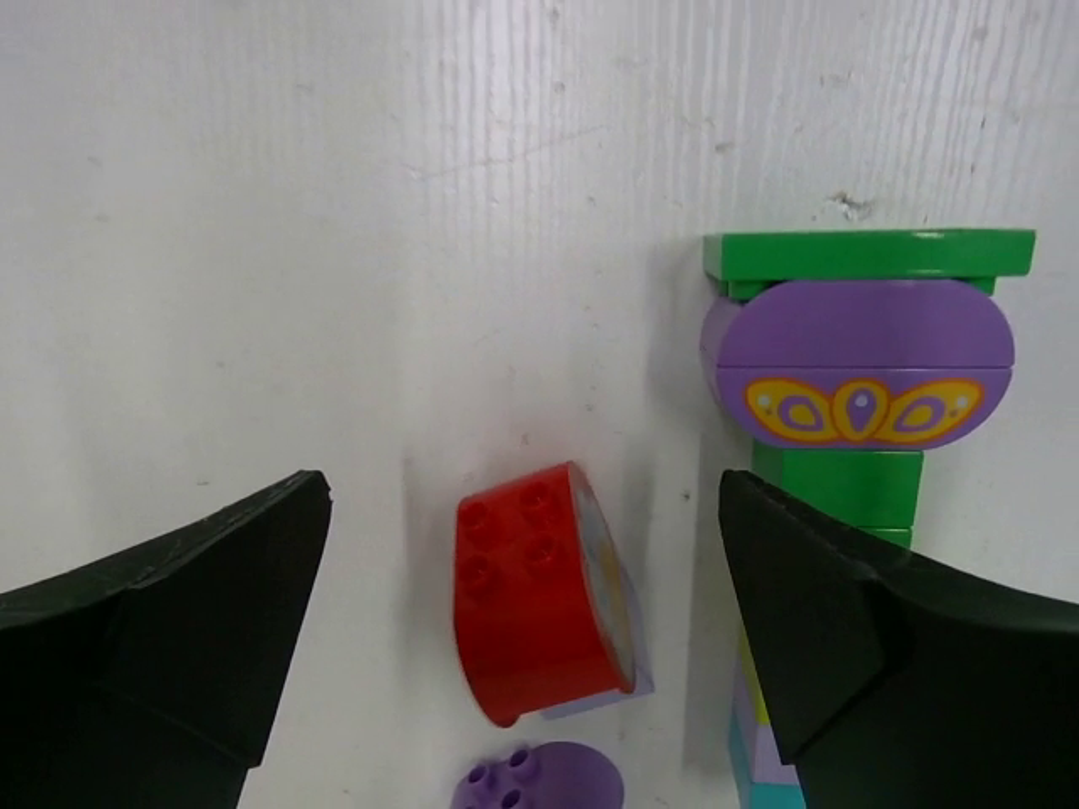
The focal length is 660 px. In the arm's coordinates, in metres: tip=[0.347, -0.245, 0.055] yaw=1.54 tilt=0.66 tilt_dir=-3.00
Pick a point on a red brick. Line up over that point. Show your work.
Red brick: at (531, 590)
Spot straight below the gripper: (544, 436)
Gap right in the picture ≈ 0.005 m
Gap up in the picture ≈ -0.020 m
Picture right, in the arm's axes = (cos(yaw), sin(yaw)) = (cos(1.54), sin(1.54)) = (0.031, 1.000)
Picture up, in the arm's axes = (-sin(yaw), cos(yaw)) = (-1.000, 0.031)
Move = gap right * picture right + gap up * picture up = 0.005 * (0.031, 1.000) + (-0.020) * (-1.000, 0.031) = (0.020, 0.004) m
New position = tip + move = (0.347, -0.245) + (0.020, 0.004) = (0.367, -0.241) m
Length of the move = sqrt(0.020^2 + 0.004^2) = 0.02040 m
Lined up to begin with (within 0.02 m)? 0.02040 >= 0.02, so no
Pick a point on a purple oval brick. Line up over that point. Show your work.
Purple oval brick: at (860, 363)
Spot straight below the gripper: (544, 436)
Gap right in the picture ≈ 0.074 m
Gap up in the picture ≈ 0.027 m
Picture right, in the arm's axes = (cos(yaw), sin(yaw)) = (cos(1.54), sin(1.54)) = (0.031, 1.000)
Picture up, in the arm's axes = (-sin(yaw), cos(yaw)) = (-1.000, 0.031)
Move = gap right * picture right + gap up * picture up = 0.074 * (0.031, 1.000) + 0.027 * (-1.000, 0.031) = (-0.025, 0.075) m
New position = tip + move = (0.347, -0.245) + (-0.025, 0.075) = (0.322, -0.170) m
Length of the move = sqrt((-0.025)^2 + 0.075^2) = 0.079 m
Lined up to begin with (within 0.02 m)? 0.079 >= 0.02, so no
